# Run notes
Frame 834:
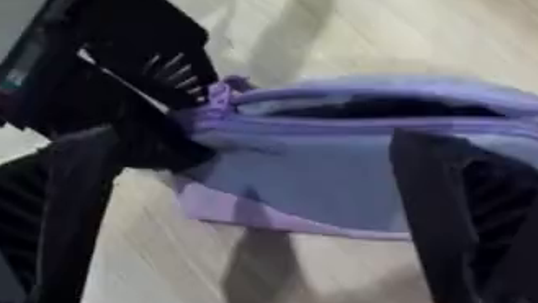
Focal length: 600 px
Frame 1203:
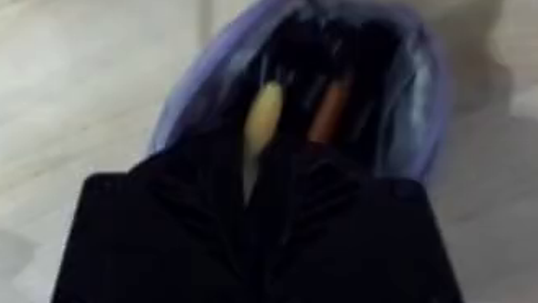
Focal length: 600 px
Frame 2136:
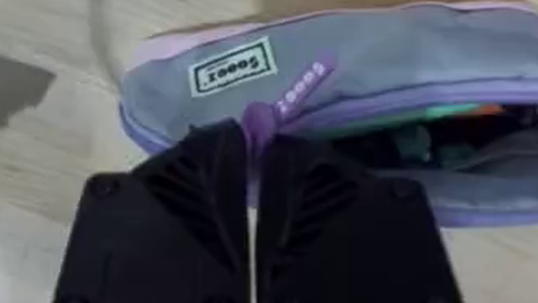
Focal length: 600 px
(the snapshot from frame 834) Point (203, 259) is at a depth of 38.5cm.
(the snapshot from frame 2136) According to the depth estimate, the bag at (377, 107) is 20.4cm from the camera.
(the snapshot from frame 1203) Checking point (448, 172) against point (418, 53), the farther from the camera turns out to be point (448, 172).
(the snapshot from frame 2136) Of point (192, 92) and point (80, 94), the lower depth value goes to point (192, 92).
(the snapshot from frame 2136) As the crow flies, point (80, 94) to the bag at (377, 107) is 18.1cm.
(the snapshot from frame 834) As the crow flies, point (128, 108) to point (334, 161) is 10.6cm.
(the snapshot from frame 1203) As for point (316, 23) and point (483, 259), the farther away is point (483, 259).
